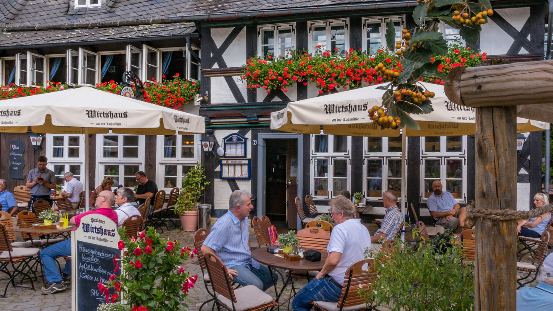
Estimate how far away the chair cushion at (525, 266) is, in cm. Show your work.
Edges: (516, 265), (537, 267)
Actual size ≈ 23.6 cm
Apparent size = √((537 − 516)² + (267 − 265)²) = 21 px
Focal length ≈ 530 px
Depth = focal length × actual size / apparent size = 530 × 23.6 / 21 = 595.6 cm
